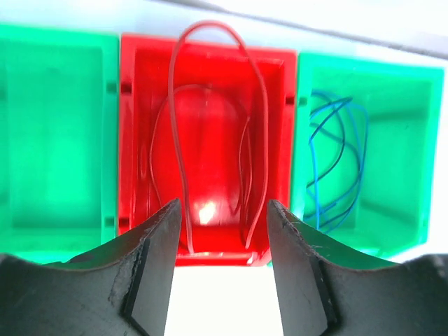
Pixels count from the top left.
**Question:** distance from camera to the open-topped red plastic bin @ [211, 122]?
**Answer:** about 10 inches

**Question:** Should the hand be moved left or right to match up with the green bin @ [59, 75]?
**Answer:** left

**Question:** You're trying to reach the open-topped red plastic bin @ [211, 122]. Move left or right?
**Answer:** left

